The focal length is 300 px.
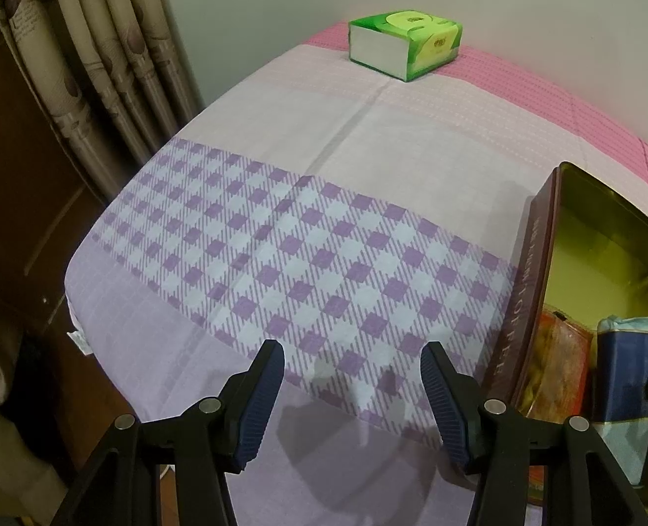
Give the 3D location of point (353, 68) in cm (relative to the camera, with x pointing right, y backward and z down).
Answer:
(3.2, -33.0, -24.9)

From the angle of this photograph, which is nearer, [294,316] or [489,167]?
[294,316]

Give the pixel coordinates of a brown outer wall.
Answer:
(527, 298)

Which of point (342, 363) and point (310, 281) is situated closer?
point (342, 363)

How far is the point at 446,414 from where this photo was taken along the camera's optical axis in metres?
0.078

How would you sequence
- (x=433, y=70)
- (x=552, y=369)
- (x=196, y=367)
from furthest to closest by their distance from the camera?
(x=433, y=70) → (x=196, y=367) → (x=552, y=369)

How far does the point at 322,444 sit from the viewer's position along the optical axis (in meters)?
0.149

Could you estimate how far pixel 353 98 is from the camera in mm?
293

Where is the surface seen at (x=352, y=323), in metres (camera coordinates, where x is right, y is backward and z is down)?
(0.017, -0.181, 0.036)

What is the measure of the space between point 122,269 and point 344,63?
0.352 m

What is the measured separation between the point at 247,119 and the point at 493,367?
313mm

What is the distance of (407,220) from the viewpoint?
212mm

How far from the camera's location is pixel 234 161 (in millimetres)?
257

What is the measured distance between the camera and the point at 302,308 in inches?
7.40

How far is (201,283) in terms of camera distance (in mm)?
202

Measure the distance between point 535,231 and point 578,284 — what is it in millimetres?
63

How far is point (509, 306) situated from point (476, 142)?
17.0 centimetres

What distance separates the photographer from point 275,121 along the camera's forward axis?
0.281 metres

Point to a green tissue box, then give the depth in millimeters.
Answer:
[406, 43], 269 millimeters
